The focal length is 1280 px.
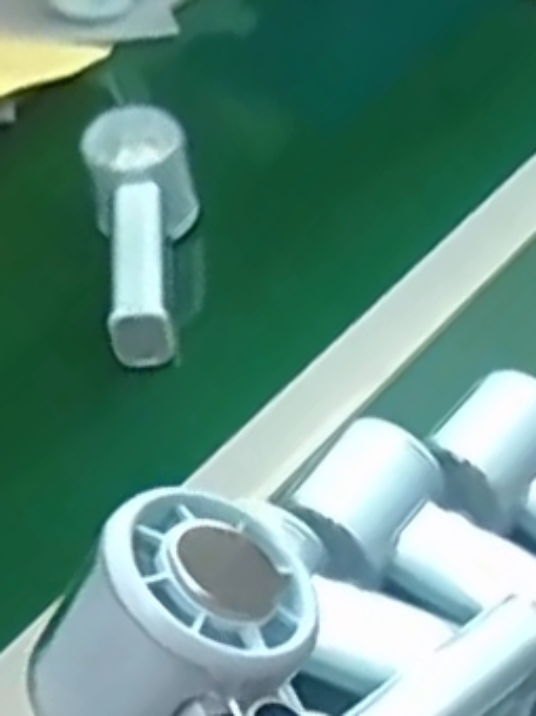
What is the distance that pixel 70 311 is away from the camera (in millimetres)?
951

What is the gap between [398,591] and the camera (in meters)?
0.532

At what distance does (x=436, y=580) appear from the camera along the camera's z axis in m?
0.538

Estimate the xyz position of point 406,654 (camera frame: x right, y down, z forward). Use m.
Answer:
(0.056, 0.119, 0.503)

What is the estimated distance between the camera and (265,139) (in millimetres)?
1220

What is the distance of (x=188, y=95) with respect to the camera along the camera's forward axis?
1.219 meters

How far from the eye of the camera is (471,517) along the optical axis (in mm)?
544

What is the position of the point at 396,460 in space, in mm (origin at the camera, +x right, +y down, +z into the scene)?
(55, 44, 546)

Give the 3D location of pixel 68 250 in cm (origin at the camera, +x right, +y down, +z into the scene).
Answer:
(-14.1, -7.4, 93.4)

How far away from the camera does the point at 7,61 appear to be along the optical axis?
88.8cm

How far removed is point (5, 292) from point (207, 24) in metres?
0.301

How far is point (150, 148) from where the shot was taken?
756 millimetres

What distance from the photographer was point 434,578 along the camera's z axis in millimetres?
539
